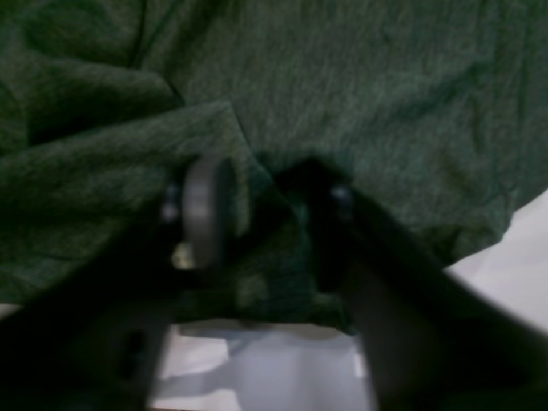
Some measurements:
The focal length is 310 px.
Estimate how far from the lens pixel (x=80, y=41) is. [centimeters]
Roughly 9.8 cm.
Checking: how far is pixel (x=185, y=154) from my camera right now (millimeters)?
Close to 111 mm.
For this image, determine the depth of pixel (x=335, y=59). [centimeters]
Roughly 11.0 cm from the viewpoint.
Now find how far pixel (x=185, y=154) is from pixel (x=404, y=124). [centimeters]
Roughly 8.0 cm in a straight line.
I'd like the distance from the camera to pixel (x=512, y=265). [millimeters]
It's 138 mm away.
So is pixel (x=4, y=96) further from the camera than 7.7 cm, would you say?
Yes.
